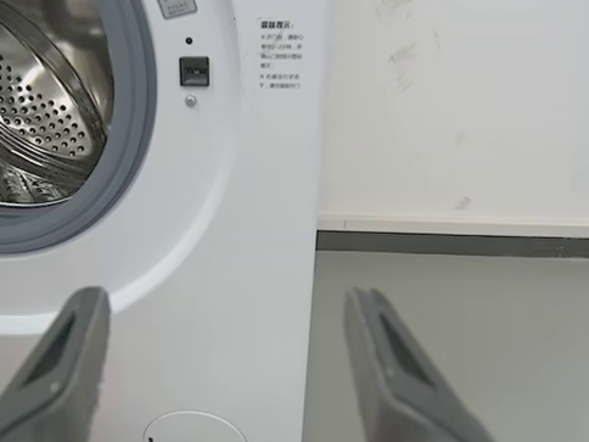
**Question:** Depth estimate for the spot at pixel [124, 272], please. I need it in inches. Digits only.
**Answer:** 21.4

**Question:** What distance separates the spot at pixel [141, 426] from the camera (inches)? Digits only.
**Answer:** 24.3

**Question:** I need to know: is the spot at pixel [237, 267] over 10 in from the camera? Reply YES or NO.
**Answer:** YES

